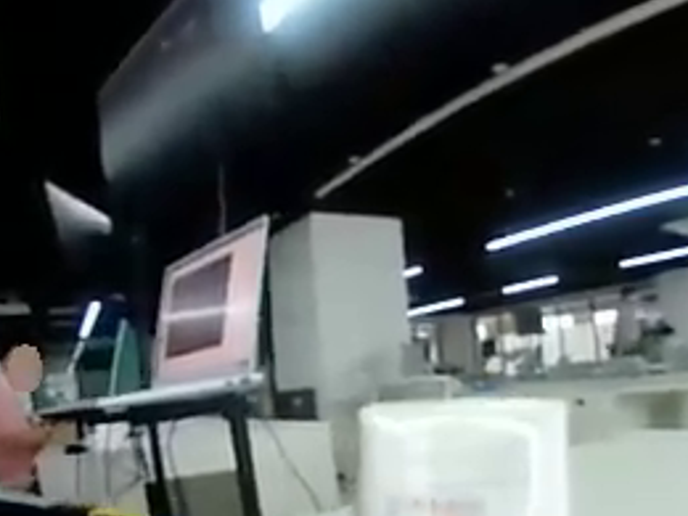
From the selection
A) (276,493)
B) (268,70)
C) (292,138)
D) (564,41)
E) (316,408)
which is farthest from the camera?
(316,408)

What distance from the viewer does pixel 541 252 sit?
5.366 meters

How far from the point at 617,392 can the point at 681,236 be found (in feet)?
9.879

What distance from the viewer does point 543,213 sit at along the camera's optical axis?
17.000 ft

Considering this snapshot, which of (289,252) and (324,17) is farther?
(289,252)

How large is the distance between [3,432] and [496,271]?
15.826 ft

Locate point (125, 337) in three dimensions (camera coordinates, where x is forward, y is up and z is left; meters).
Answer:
(1.516, -0.202, 0.639)

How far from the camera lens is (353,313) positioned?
511.8 cm

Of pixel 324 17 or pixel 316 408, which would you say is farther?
pixel 316 408

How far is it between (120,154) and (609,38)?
9.183 feet

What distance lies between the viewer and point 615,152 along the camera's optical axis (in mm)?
4145

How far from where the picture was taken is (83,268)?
61.42 inches

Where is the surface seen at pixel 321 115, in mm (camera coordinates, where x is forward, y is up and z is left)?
(3931, 1033, 187)

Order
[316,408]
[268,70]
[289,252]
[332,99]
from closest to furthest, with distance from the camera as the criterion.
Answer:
[268,70] → [332,99] → [316,408] → [289,252]

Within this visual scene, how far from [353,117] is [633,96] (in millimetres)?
1966

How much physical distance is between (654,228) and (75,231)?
503.3 cm

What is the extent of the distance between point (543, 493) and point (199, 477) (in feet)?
6.894

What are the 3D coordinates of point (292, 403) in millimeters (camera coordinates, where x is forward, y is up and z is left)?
(5087, -1343, 506)

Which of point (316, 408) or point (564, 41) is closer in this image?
point (564, 41)

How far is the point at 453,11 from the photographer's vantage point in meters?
2.808

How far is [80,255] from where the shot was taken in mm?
1550

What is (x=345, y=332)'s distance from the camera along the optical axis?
5.040m

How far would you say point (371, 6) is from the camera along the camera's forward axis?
2825 millimetres
